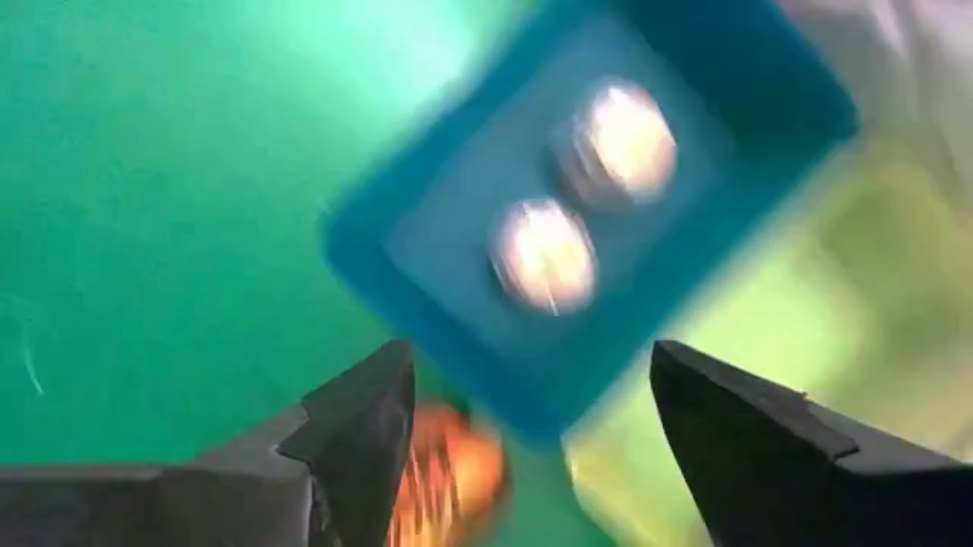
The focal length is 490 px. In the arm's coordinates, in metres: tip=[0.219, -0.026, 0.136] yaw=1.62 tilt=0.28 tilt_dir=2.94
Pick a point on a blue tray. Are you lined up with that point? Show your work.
Blue tray: at (458, 228)
Where the gripper would land: (492, 289)
Gap right in the image ≈ -0.018 m
Gap up in the image ≈ 0.030 m
Image right, in the arm's axes = (cos(yaw), sin(yaw)) = (cos(1.62), sin(1.62)) = (-0.049, 0.999)
Image up, in the arm's axes = (-sin(yaw), cos(yaw)) = (-0.999, -0.049)
Move = gap right × image right + gap up × image up = -0.018 × (-0.049, 0.999) + 0.030 × (-0.999, -0.049) = (-0.029, -0.019) m
Target = tip + move = (0.219, -0.026) + (-0.029, -0.019) = (0.190, -0.045) m
Length of the move = √((-0.029)² + (-0.019)²) = 0.035 m
Lined up (within 0.02 m)? 0.035 ≥ 0.02, so no
